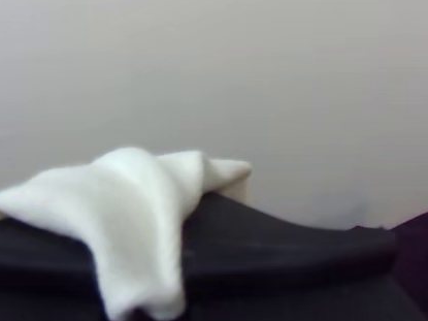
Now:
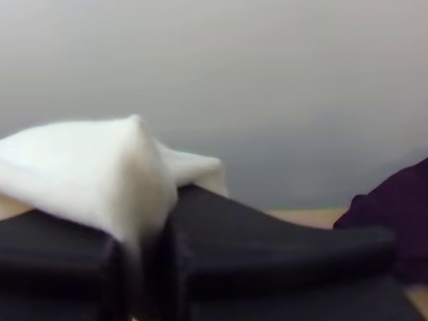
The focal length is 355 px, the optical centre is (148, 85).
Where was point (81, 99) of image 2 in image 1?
out of view
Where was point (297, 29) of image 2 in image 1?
[192, 106]
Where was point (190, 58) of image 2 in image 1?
[63, 139]
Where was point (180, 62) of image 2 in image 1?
[52, 144]
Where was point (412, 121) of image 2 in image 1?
[319, 196]
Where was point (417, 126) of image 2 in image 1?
[324, 200]
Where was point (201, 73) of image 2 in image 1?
[76, 157]
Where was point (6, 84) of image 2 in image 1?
out of view
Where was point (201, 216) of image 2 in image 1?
on the gripper
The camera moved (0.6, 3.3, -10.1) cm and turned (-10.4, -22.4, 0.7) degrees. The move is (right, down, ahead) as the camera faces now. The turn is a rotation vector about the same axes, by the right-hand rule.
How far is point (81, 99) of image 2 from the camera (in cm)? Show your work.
Same point in image 1: out of view, so can't triangulate
Estimated depth ≈ 76.1 cm
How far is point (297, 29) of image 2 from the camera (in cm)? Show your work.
Same point in image 1: (192, 106)
Lens distortion: too large to triangulate
Estimated depth ≈ 54.2 cm
